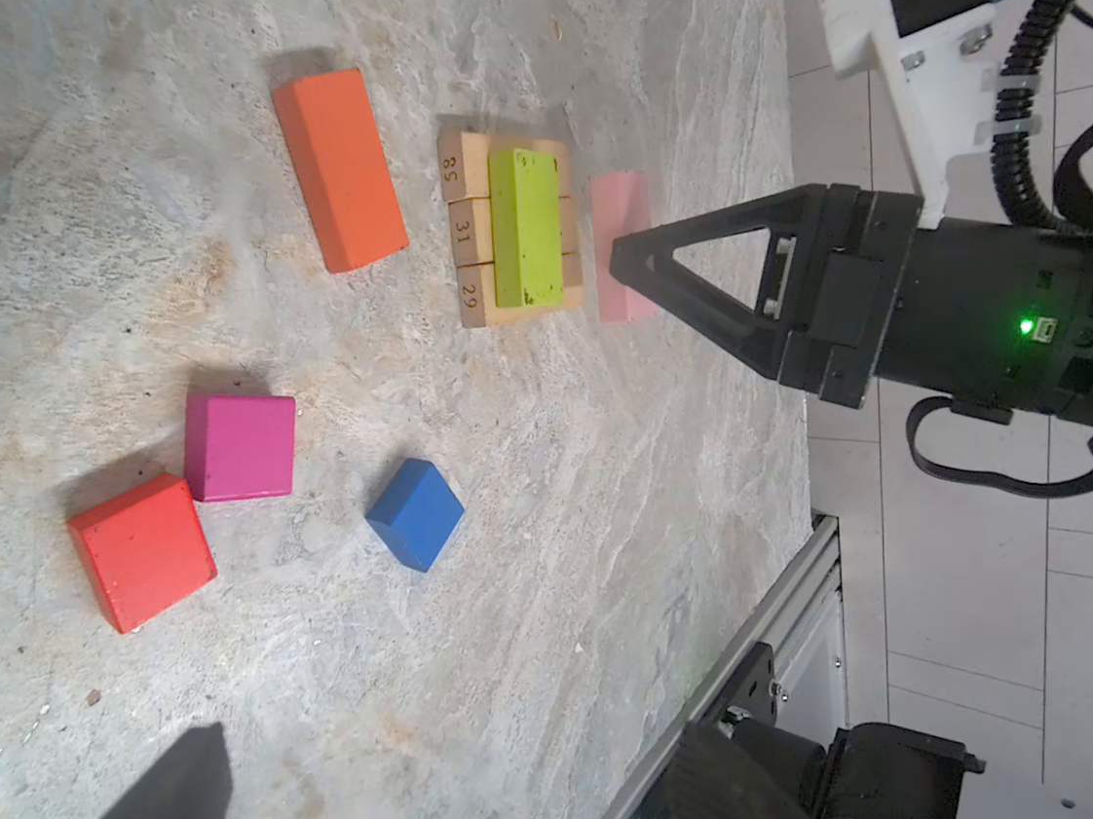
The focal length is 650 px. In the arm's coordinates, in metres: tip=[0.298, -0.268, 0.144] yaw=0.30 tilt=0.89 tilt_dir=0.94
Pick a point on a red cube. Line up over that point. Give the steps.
Red cube: at (143, 546)
Where the gripper would land: (131, 592)
Error right in the picture ≈ 0.002 m
Error up in the picture ≈ 0.011 m
Picture right, in the arm's axes = (cos(yaw), sin(yaw)) = (cos(0.30), sin(0.30)) = (0.955, 0.296)
Picture up, in the arm's axes = (-sin(yaw), cos(yaw)) = (-0.296, 0.955)
Move = error right · picture right + error up · picture up = 0.002 · (0.955, 0.296) + 0.011 · (-0.296, 0.955) = (-0.001, 0.011) m
Goal = tip + move = (0.298, -0.268) + (-0.001, 0.011) = (0.297, -0.257) m
Length of the move = √((-0.001)² + 0.011²) = 0.011 m
Lined up before moving (within 0.02 m)? 0.011 < 0.02, so yes
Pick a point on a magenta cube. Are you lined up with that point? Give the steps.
Magenta cube: at (241, 432)
Where the gripper would land: (131, 592)
Error right in the picture ≈ 0.030 m
Error up in the picture ≈ 0.039 m
Picture right, in the arm's axes = (cos(yaw), sin(yaw)) = (cos(0.30), sin(0.30)) = (0.955, 0.296)
Picture up, in the arm's axes = (-sin(yaw), cos(yaw)) = (-0.296, 0.955)
Move = error right · picture right + error up · picture up = 0.030 · (0.955, 0.296) + 0.039 · (-0.296, 0.955) = (0.017, 0.046) m
Goal = tip + move = (0.298, -0.268) + (0.017, 0.046) = (0.315, -0.222) m
Length of the move = √(0.017² + 0.046²) = 0.049 m
Lined up (within 0.02 m)? 0.049 ≥ 0.02, so no
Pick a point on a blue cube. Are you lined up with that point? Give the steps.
Blue cube: at (416, 513)
Where the gripper would land: (131, 592)
Error right in the picture ≈ 0.103 m
Error up in the picture ≈ 0.007 m
Picture right, in the arm's axes = (cos(yaw), sin(yaw)) = (cos(0.30), sin(0.30)) = (0.955, 0.296)
Picture up, in the arm's axes = (-sin(yaw), cos(yaw)) = (-0.296, 0.955)
Move = error right · picture right + error up · picture up = 0.103 · (0.955, 0.296) + 0.007 · (-0.296, 0.955) = (0.096, 0.037) m
Goal = tip + move = (0.298, -0.268) + (0.096, 0.037) = (0.394, -0.231) m
Length of the move = √(0.096² + 0.037²) = 0.103 m
Lined up (within 0.02 m)? 0.103 ≥ 0.02, so no
